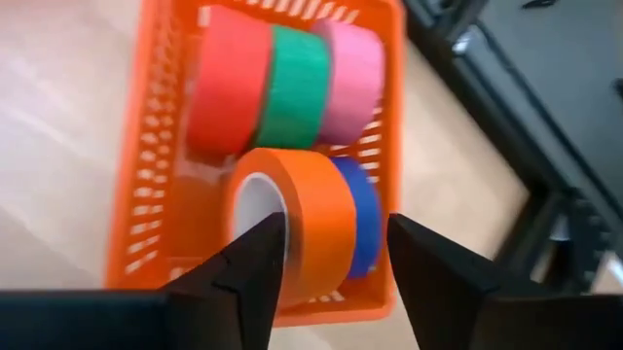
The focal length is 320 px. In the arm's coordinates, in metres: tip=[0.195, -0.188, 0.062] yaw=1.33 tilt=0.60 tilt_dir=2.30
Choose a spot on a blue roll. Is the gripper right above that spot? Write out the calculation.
Blue roll: pixel (362, 224)
Going straight down, the gripper lands at: (337, 227)
Gap right in the image ≈ 0.020 m
Gap up in the image ≈ 0.000 m
Image right, in the arm's axes = (cos(yaw), sin(yaw)) = (cos(1.33), sin(1.33)) = (0.238, 0.971)
Image up, in the arm's axes = (-sin(yaw), cos(yaw)) = (-0.971, 0.238)
Move = gap right × image right + gap up × image up = 0.020 × (0.238, 0.971) + 0.000 × (-0.971, 0.238) = (0.005, 0.019) m
New position = tip + move = (0.195, -0.188) + (0.005, 0.019) = (0.200, -0.169) m
Length of the move = √(0.005² + 0.019²) = 0.01965 m
Lined up (within 0.02 m)? 0.01965 < 0.02, so yes
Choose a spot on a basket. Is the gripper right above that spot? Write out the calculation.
Basket: pixel (146, 185)
Going straight down, the gripper lands at: (337, 227)
Gap right in the image ≈ -0.065 m
Gap up in the image ≈ 0.015 m
Image right, in the arm's axes = (cos(yaw), sin(yaw)) = (cos(1.33), sin(1.33)) = (0.238, 0.971)
Image up, in the arm's axes = (-sin(yaw), cos(yaw)) = (-0.971, 0.238)
Move = gap right × image right + gap up × image up = -0.065 × (0.238, 0.971) + 0.015 × (-0.971, 0.238) = (-0.030, -0.060) m
New position = tip + move = (0.195, -0.188) + (-0.030, -0.060) = (0.165, -0.248) m
Length of the move = √((-0.030)² + (-0.060)²) = 0.067 m
Lined up (within 0.02 m)? 0.067 ≥ 0.02, so no
